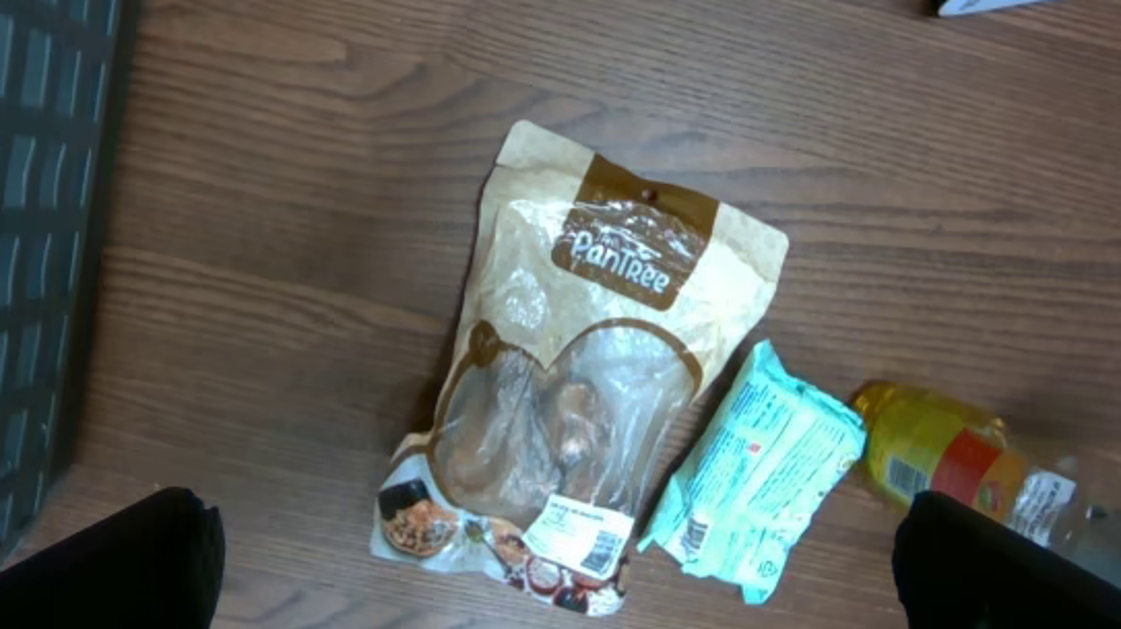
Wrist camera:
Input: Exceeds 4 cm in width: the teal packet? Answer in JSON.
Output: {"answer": true}
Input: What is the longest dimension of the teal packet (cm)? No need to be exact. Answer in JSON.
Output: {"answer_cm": 12}
